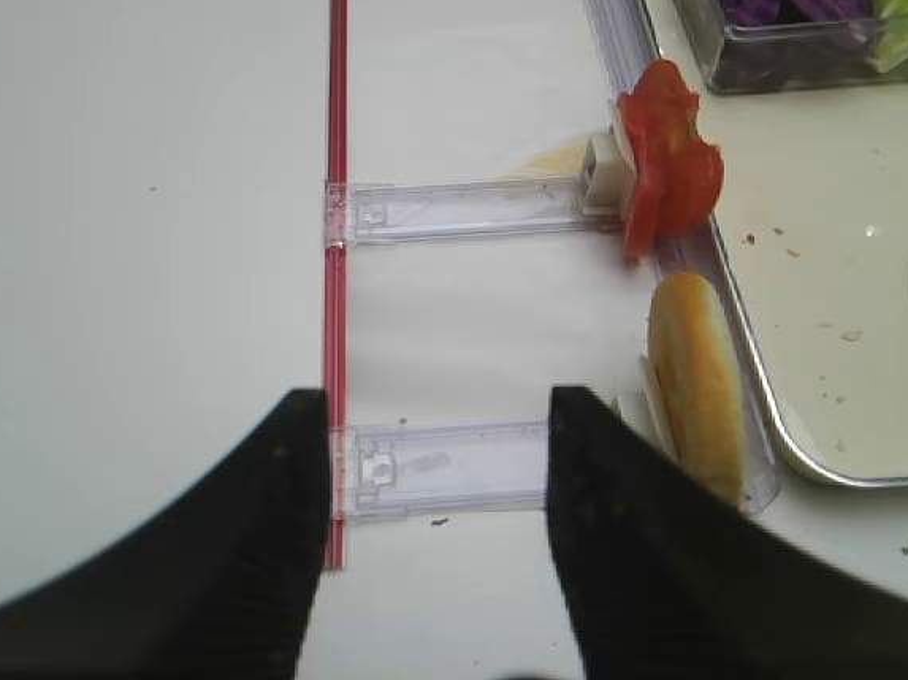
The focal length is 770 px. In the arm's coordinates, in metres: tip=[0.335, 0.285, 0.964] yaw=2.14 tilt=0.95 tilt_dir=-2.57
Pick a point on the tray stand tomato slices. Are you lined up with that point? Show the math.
Tray stand tomato slices: at (669, 157)
Where the gripper would land if lowered straight down: (433, 639)
Gap right in the image ≈ 0.112 m
Gap up in the image ≈ 0.198 m
Image right, in the arm's axes = (cos(yaw), sin(yaw)) = (cos(2.14), sin(2.14)) = (-0.539, 0.842)
Image up, in the arm's axes = (-sin(yaw), cos(yaw)) = (-0.842, -0.539)
Move = gap right · image right + gap up · image up = 0.112 · (-0.539, 0.842) + 0.198 · (-0.842, -0.539) = (-0.227, -0.012) m
Goal = tip + move = (0.335, 0.285) + (-0.227, -0.012) = (0.108, 0.273) m
Distance to move = √((-0.227)² + (-0.012)²) = 0.227 m
Lined up (within 0.02 m)? 0.227 ≥ 0.02, so no
